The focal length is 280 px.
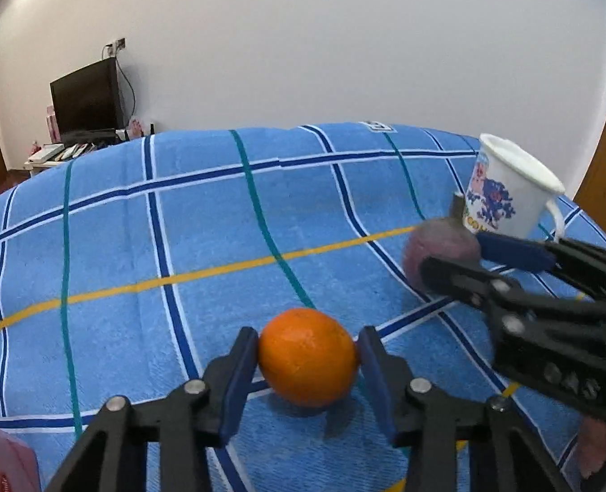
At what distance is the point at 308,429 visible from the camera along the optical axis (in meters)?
0.106

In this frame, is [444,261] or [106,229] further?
[106,229]

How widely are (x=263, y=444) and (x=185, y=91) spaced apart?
144.0cm

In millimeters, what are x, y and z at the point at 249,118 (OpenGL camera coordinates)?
(-243, 586, -1147)

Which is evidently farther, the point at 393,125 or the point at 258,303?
the point at 393,125

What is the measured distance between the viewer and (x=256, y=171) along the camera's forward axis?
20.7cm

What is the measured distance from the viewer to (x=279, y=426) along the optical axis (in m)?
0.105

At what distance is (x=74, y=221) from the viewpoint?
6.04 inches

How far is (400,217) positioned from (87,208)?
26.3cm

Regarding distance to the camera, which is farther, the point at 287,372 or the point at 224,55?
the point at 224,55

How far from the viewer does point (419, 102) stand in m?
0.911

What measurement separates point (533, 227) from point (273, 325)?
239mm

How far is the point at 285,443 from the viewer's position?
10.0cm

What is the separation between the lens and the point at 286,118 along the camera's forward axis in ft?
3.641

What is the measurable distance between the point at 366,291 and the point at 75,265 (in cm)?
20.2

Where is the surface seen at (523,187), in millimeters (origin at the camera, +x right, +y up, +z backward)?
(178, 51, -167)

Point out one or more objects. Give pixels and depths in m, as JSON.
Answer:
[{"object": "blue checked cloth", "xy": [180, 237], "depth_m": 0.176}, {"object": "orange", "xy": [307, 356], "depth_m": 0.096}, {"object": "purple fruit", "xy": [438, 250], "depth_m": 0.143}, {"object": "white mug", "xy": [506, 194], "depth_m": 0.181}]

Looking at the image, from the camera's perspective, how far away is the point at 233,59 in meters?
0.977
